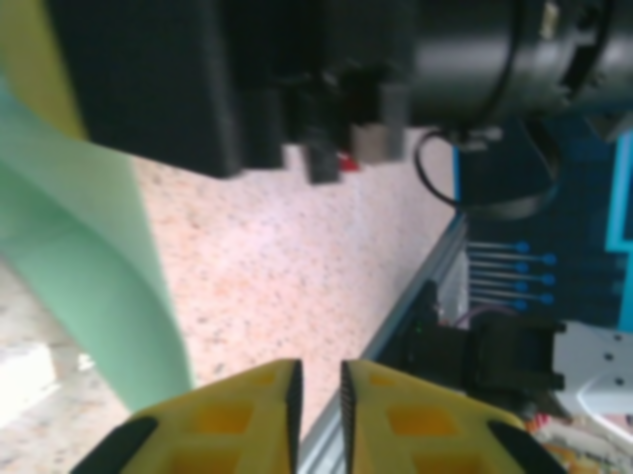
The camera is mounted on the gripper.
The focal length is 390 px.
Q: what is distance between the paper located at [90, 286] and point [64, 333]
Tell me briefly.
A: The straight-line distance between the paper located at [90, 286] and point [64, 333] is 1.7 centimeters.
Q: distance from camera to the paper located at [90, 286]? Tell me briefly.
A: The distance between the lens and the paper located at [90, 286] is 13.5 centimeters.
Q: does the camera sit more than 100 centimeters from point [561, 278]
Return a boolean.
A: false
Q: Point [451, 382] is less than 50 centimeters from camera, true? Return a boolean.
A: true
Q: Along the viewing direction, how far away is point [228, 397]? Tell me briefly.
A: The camera is separated from point [228, 397] by 6.9 centimeters.
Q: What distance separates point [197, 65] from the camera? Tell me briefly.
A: Point [197, 65] has a depth from the camera of 7.7 centimeters.
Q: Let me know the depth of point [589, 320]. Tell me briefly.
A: In camera coordinates, point [589, 320] has a depth of 62.0 centimeters.
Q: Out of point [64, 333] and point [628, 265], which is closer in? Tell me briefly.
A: Checking point [64, 333] against point [628, 265], the one with less depth is point [64, 333].
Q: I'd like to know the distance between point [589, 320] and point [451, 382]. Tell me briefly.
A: Straight-line distance, point [589, 320] to point [451, 382]: 40.8 centimeters.
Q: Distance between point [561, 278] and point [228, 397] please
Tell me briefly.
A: Going straight from point [561, 278] to point [228, 397] covers 68.7 centimeters.
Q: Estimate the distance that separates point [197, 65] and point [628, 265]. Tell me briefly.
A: Point [197, 65] and point [628, 265] sit about 69.0 centimeters from each other.
